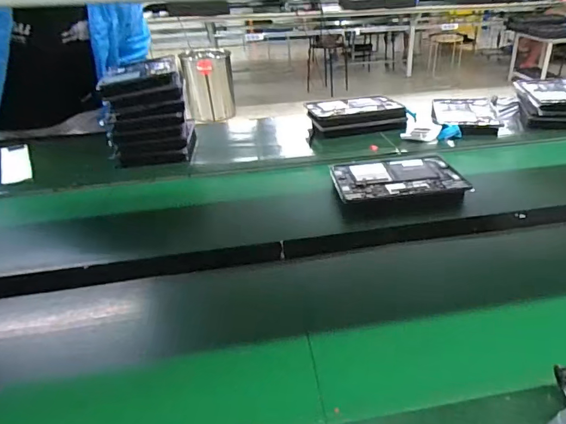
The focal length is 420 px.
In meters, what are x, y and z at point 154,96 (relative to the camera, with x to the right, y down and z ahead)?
(-0.285, -0.260, 0.981)

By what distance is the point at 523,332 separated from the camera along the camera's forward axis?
559 millimetres

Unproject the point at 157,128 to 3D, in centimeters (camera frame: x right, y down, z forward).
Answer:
(-28.5, -19.2, 100.2)

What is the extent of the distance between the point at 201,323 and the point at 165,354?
0.079 meters

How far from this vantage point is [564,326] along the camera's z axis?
1.785 ft

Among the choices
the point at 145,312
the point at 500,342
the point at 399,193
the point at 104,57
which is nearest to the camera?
the point at 500,342

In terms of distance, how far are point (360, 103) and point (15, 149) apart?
0.895m

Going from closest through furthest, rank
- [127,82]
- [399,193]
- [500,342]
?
[500,342] → [399,193] → [127,82]

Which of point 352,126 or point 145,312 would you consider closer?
point 145,312

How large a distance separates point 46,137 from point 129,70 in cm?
48.6

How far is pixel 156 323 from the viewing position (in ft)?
2.425

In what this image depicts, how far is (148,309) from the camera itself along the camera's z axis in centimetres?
71.9

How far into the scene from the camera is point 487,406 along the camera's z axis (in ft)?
1.464

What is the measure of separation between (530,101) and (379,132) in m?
0.421

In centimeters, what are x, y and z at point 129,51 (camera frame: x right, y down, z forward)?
(-43.1, -45.5, 124.6)

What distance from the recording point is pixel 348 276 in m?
0.924

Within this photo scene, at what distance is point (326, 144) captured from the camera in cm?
111.7

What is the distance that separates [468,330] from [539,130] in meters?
0.777

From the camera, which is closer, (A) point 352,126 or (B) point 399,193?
(B) point 399,193

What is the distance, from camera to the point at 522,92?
117.3 centimetres

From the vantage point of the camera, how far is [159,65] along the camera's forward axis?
103.0 centimetres

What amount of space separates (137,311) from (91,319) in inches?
3.55

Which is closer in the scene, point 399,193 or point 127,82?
point 399,193
